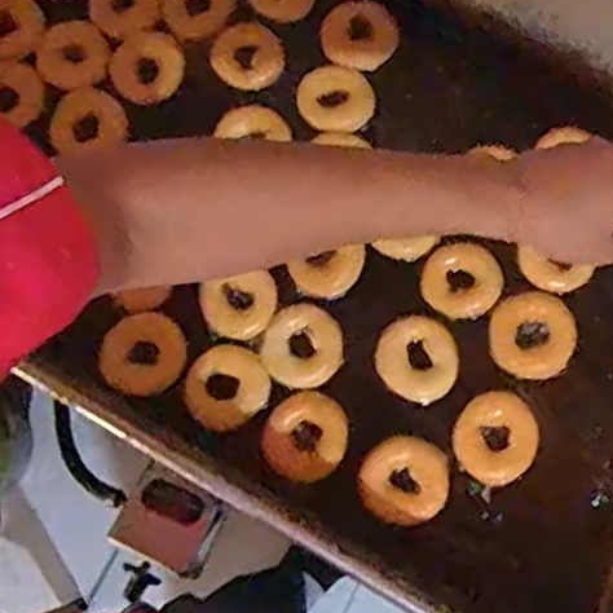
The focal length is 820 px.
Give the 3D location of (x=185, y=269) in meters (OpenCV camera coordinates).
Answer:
(-0.069, -0.023, 0.491)

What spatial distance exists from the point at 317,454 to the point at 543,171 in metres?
0.334

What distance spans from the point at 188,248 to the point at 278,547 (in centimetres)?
97.7

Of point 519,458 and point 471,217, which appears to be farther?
point 519,458

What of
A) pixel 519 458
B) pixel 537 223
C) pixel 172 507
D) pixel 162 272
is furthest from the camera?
pixel 172 507

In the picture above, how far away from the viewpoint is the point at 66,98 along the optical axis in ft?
2.674

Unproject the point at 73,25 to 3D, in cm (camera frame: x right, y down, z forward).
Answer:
(-22.6, -27.5, 80.8)

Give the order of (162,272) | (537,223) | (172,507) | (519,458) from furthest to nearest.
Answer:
1. (172,507)
2. (519,458)
3. (537,223)
4. (162,272)

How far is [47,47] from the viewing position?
815 millimetres

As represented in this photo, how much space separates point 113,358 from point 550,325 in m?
0.391

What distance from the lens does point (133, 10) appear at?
31.53 inches

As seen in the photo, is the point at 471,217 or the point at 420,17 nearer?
the point at 471,217

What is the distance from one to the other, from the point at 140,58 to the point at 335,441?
0.410 m

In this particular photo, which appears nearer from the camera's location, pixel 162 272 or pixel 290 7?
pixel 162 272

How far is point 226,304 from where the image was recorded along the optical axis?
0.773 metres

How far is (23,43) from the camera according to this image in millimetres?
813

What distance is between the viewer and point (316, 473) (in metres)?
0.737

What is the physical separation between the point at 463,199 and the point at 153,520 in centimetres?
53.7

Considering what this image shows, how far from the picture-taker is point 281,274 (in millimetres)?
759

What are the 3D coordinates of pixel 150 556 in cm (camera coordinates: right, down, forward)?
(-15.3, 24.8, 90.4)

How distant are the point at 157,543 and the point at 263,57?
0.503m

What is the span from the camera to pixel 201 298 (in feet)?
2.536

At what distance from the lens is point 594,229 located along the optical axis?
21.16 inches
